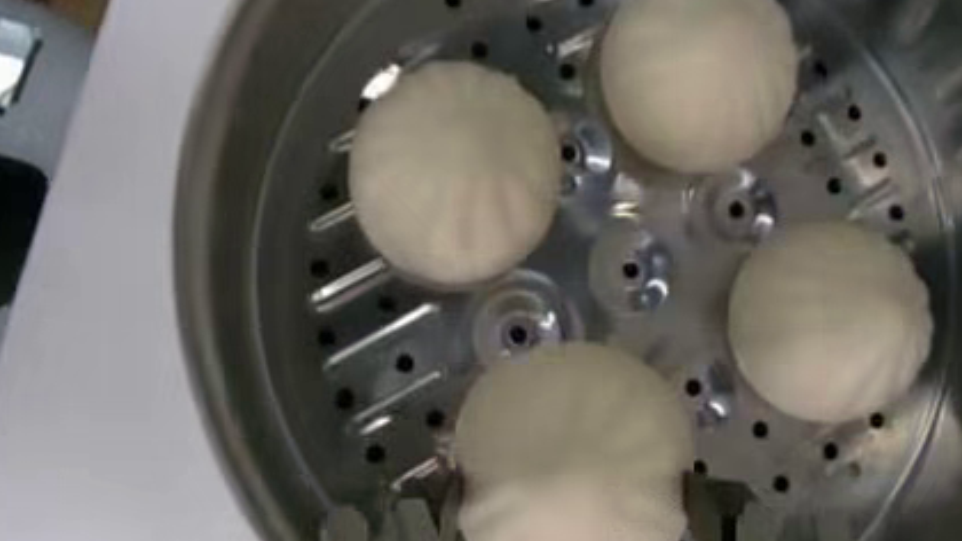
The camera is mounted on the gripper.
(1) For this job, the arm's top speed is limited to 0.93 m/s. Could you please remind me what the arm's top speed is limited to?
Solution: 0.93 m/s
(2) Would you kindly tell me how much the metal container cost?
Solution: Sorry, I can't tell its price from a photo.
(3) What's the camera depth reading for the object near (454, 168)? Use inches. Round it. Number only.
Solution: 10
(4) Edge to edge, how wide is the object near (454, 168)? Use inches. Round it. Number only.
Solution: 3
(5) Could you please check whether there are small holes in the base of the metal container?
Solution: Yes, its base has many small holes.
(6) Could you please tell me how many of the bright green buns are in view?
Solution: The buns are off-white, not green.
